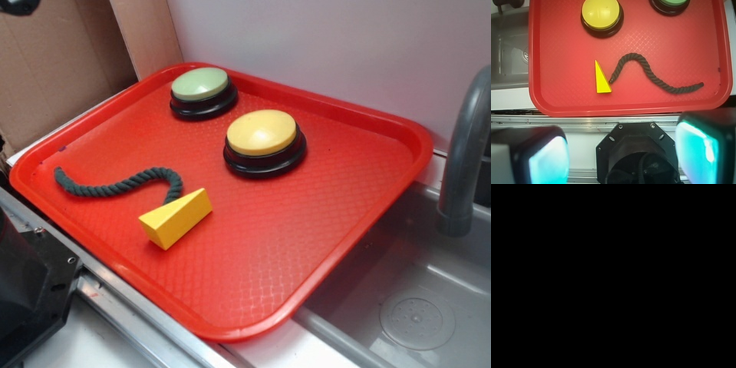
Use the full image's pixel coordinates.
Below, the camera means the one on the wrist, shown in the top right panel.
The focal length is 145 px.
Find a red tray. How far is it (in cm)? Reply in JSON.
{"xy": [569, 103], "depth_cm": 29.8}
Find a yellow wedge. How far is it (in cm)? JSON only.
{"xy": [601, 79], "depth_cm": 26.9}
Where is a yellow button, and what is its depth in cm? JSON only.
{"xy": [601, 12], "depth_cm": 26.5}
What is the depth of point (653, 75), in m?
0.287
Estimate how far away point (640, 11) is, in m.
0.300
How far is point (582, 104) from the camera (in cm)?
29.8
